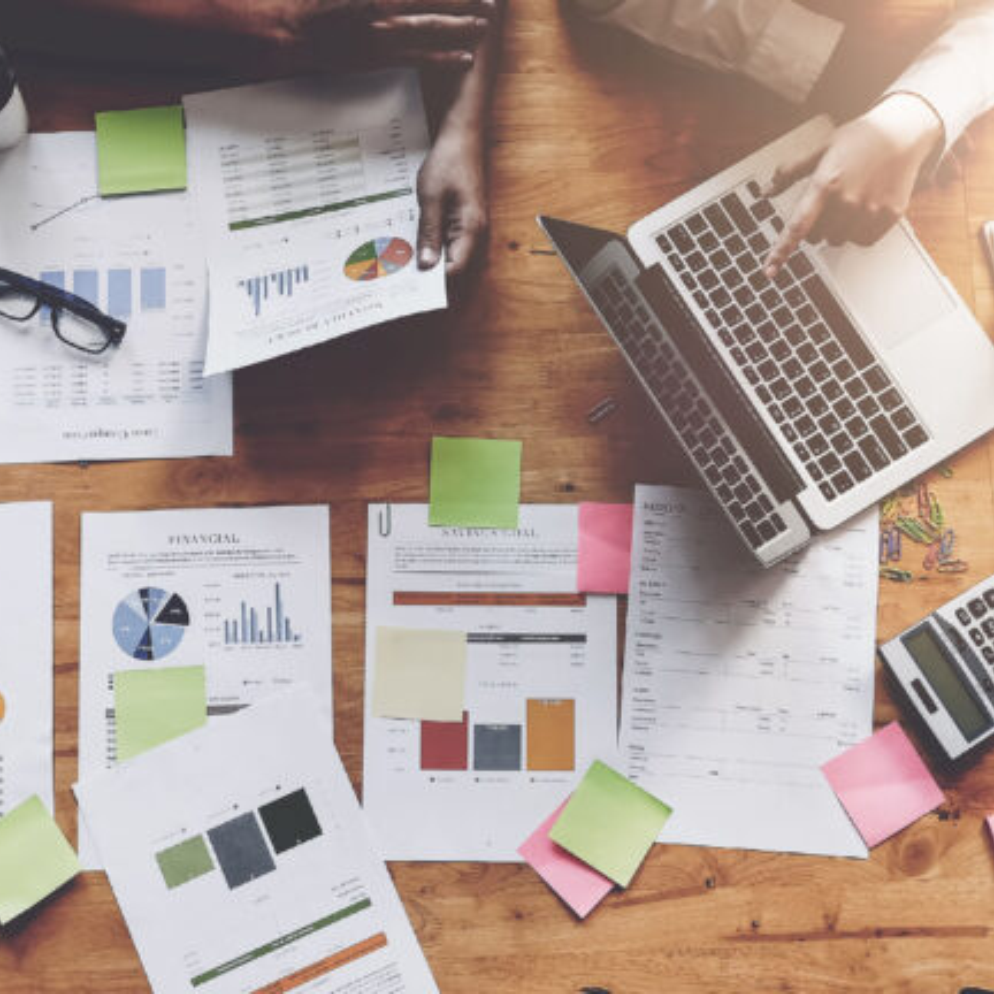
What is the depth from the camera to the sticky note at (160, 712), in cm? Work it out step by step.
Edges: (113, 712), (208, 712)
True size across the view: about 9.8 cm
Size in pixels = 208 - 113 = 95 px
Focal length: about 1110 px
Depth = focal length * true size / size in pixels = 1110 * 9.8 / 95 = 114.5 cm
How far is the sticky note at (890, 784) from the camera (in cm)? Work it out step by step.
Edges: (856, 744), (908, 827)
True size across the view: about 10.3 cm
Size in pixels = sqrt((908 - 856)^2 + (827 - 744)^2) = 98 px
Depth = focal length * true size / size in pixels = 1110 * 10.3 / 98 = 116.7 cm
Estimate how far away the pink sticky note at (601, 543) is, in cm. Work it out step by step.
Edges: (606, 502), (602, 595)
True size across the view: about 9.8 cm
Size in pixels = sqrt((606 - 602)^2 + (595 - 502)^2) = 93 px
Depth = focal length * true size / size in pixels = 1110 * 9.8 / 93 = 117.0 cm
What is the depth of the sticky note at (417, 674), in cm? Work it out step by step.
Edges: (369, 674), (466, 674)
True size across the view: about 10.2 cm
Size in pixels = 466 - 369 = 97 px
Depth = focal length * true size / size in pixels = 1110 * 10.2 / 97 = 116.7 cm
